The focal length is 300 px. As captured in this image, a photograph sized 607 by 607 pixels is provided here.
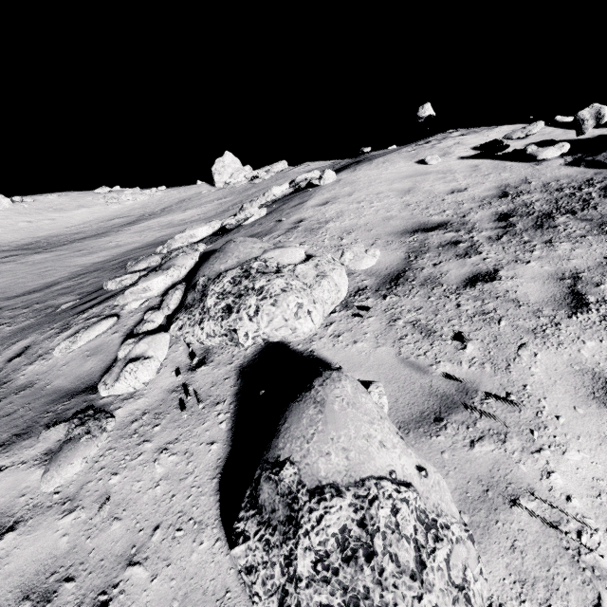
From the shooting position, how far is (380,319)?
3.95m

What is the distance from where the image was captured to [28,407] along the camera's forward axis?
4.03 metres

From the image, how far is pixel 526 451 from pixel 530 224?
4609 millimetres

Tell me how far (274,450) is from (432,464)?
1.12 meters

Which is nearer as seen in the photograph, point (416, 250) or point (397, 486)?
point (397, 486)

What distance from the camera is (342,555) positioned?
1681 mm

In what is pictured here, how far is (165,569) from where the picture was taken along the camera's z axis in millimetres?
2035

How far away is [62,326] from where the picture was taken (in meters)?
5.96

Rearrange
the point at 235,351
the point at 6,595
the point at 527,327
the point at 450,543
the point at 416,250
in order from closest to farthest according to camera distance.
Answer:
the point at 450,543 → the point at 6,595 → the point at 527,327 → the point at 235,351 → the point at 416,250

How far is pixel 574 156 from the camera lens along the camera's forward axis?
754 cm

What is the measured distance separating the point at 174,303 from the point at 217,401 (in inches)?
83.8

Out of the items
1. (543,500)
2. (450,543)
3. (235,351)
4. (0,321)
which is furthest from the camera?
(0,321)

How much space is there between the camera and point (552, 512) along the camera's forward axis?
188 cm

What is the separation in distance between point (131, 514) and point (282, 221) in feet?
21.1

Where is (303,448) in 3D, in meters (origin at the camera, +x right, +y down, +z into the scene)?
(0.00, 1.05, 2.19)

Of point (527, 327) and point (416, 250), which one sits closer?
point (527, 327)

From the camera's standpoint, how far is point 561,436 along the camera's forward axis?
7.39 ft

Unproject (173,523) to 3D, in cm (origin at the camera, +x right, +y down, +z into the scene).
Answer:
(-99, 166, 229)

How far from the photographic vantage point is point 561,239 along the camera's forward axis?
470 centimetres

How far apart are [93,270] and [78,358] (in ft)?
26.2

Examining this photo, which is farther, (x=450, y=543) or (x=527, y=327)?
(x=527, y=327)

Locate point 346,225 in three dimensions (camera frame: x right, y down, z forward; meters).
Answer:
(0.93, -1.68, 6.52)

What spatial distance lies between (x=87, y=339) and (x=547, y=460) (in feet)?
19.7
